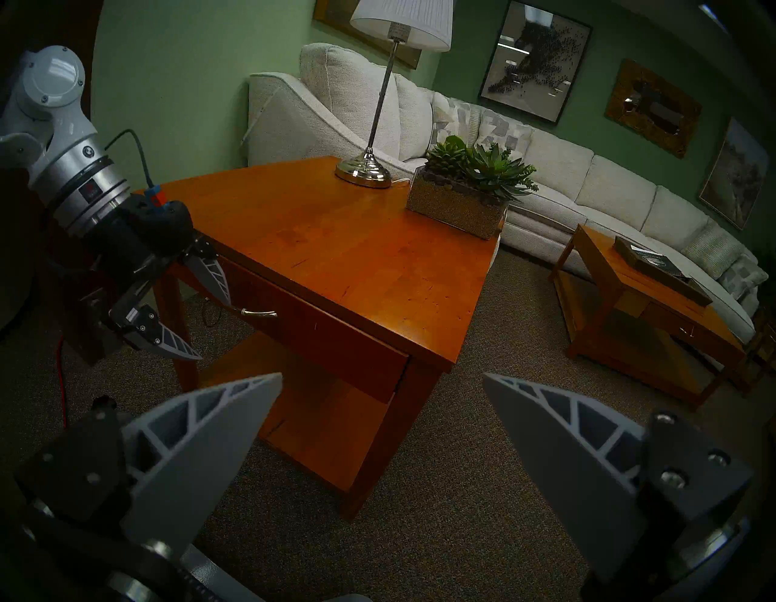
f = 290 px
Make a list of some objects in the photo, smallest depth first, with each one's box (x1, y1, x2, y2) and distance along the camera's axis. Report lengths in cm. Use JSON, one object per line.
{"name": "wooden coffee table", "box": [155, 157, 497, 518], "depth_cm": 35.0}
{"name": "silver table lamp", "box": [335, 0, 453, 188], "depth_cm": 50.6}
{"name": "green succulent planter", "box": [406, 168, 509, 240], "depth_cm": 60.2}
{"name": "wooden coffee table", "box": [549, 225, 744, 407], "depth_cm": 161.2}
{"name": "patterned throw pillow", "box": [429, 92, 481, 147], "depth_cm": 190.6}
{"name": "black framed picture", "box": [480, 1, 592, 123], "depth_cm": 219.8}
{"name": "patterned throw pillow", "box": [475, 110, 533, 161], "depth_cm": 226.6}
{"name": "white sectional sofa", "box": [243, 45, 757, 343], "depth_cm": 239.1}

